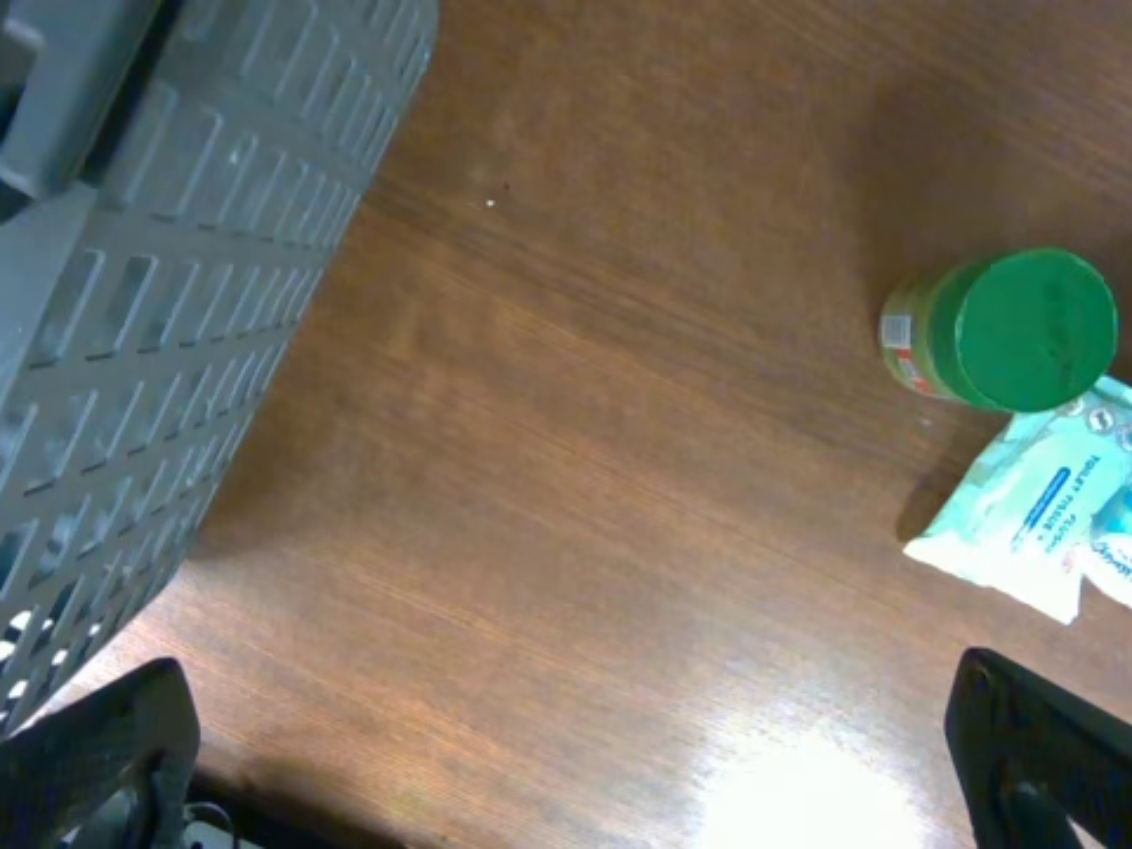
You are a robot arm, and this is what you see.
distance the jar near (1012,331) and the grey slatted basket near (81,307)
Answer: Roughly 31.5 centimeters
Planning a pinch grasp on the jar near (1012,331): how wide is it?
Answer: Roughly 6.2 centimeters
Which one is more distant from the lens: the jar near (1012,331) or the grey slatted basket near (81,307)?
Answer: The jar
